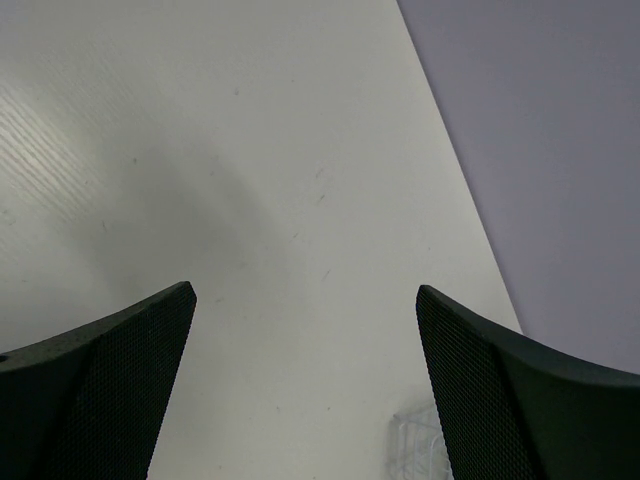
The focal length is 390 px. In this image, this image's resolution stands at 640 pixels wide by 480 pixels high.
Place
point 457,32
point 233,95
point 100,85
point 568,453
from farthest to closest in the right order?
point 457,32
point 233,95
point 100,85
point 568,453

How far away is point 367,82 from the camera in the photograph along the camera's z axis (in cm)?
47.1

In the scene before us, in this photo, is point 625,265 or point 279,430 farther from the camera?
point 625,265

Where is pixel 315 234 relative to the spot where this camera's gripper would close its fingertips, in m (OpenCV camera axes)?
(0.003, -0.027, 0.283)

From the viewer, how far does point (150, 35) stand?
1.009ft

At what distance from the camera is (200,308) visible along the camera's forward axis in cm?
35.0

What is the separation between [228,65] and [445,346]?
32.7cm

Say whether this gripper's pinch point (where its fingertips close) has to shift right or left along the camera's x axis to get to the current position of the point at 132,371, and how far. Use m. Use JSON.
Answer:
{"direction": "left", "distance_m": 0.043}

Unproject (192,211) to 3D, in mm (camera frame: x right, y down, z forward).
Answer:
(-109, -27, 339)

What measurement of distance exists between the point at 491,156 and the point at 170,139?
1.527ft

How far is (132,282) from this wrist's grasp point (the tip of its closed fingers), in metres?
0.215

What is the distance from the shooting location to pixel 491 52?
476 millimetres

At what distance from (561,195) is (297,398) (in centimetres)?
46.9

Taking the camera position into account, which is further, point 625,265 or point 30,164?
point 625,265

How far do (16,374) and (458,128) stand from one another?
60.8 centimetres

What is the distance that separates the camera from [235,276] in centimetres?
37.1

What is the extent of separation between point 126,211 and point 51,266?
0.211ft

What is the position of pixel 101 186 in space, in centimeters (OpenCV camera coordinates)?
(-16.3, -4.2, 29.2)

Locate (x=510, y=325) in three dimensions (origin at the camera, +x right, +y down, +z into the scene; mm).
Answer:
(390, 168, 790)

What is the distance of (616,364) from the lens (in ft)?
2.554

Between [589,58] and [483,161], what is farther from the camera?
[483,161]

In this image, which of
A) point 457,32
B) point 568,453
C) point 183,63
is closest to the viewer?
point 568,453

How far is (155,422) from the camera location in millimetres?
118

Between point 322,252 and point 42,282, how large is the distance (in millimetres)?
261

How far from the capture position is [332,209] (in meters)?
0.447

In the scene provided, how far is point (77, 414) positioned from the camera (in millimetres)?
80

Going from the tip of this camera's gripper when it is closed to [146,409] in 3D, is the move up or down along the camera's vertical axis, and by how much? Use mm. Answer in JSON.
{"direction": "down", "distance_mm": 30}
